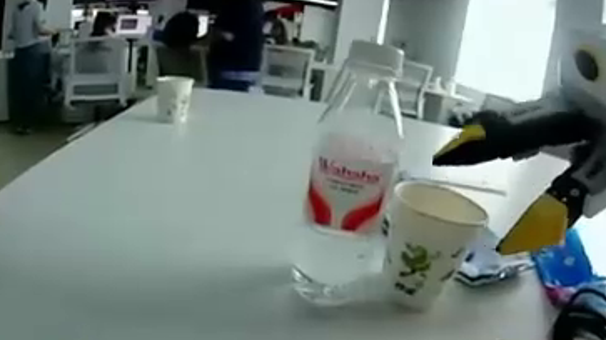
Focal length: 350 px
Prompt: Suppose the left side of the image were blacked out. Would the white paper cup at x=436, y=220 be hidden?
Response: no

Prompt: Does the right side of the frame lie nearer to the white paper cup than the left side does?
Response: yes

